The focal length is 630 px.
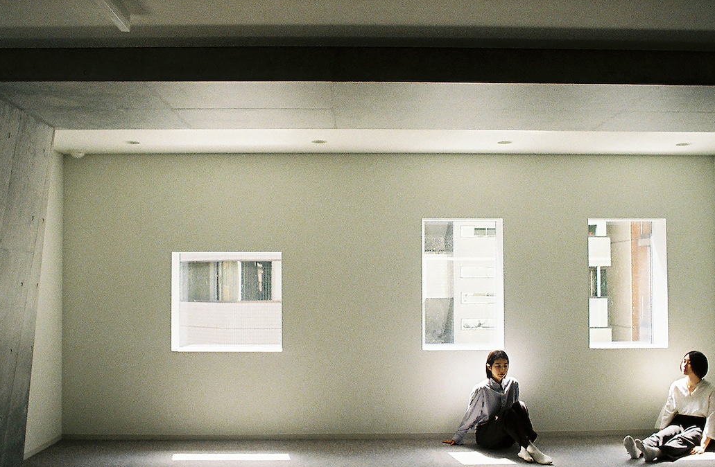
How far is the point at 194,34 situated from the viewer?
340 centimetres

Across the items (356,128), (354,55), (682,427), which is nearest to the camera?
(354,55)

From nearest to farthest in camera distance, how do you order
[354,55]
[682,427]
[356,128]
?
[354,55] → [356,128] → [682,427]

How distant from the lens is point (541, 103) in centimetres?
391

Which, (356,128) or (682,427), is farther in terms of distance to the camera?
(682,427)

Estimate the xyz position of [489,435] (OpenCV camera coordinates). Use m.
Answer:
(1.17, 1.78, 5.56)

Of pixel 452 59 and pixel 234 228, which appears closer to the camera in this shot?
pixel 452 59

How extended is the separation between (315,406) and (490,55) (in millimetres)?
3769

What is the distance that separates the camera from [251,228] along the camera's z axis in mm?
6130

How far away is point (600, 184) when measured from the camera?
631 cm

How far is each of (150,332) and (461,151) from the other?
11.4 ft

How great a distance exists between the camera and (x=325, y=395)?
600 centimetres

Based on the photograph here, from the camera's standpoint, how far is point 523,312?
20.2 feet

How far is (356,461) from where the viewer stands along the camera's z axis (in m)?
5.21

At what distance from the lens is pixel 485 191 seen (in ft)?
20.4

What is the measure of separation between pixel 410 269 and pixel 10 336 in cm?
347

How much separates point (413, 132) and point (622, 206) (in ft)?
8.02

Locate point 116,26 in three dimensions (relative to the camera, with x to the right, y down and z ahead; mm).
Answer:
(-1239, -1065, 3259)

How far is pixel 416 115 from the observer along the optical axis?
13.6 feet

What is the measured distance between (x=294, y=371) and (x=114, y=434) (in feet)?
5.95

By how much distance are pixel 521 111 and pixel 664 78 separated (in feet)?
2.74

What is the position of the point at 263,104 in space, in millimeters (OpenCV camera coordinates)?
(-577, -786, 3876)
